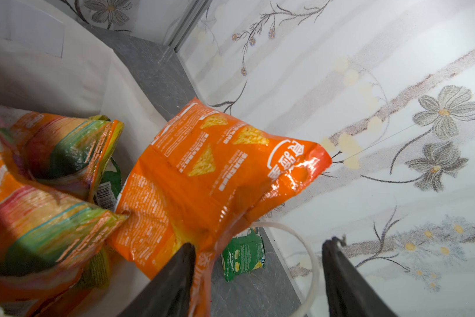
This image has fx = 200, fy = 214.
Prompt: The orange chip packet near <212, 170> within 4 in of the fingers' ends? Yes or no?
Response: Yes

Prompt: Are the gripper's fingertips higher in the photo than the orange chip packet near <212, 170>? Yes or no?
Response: No

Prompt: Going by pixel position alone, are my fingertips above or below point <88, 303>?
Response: Above

